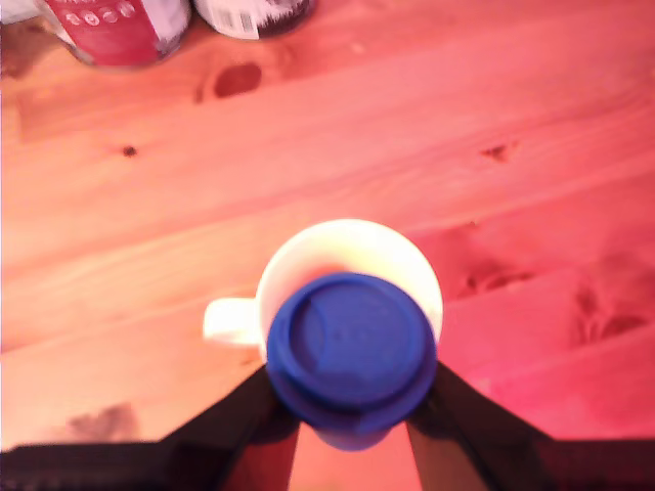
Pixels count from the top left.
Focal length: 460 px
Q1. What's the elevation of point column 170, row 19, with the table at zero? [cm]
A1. 2.6 cm.

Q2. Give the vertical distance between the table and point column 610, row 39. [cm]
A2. 0.0 cm.

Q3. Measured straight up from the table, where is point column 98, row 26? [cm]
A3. 4.3 cm.

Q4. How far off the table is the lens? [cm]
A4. 26.8 cm.

